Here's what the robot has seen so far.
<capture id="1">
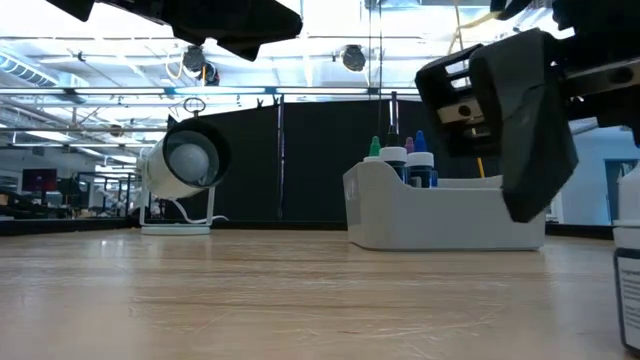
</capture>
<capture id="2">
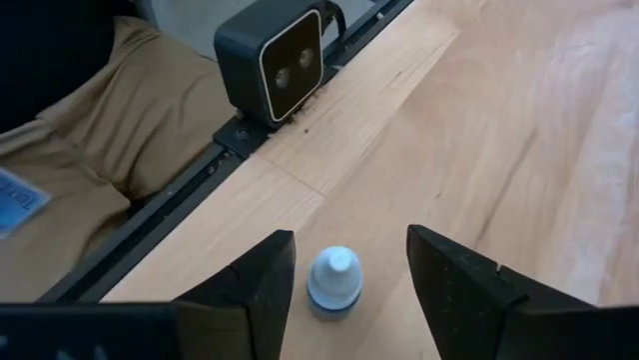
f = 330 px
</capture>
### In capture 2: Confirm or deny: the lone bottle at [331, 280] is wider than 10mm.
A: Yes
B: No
A

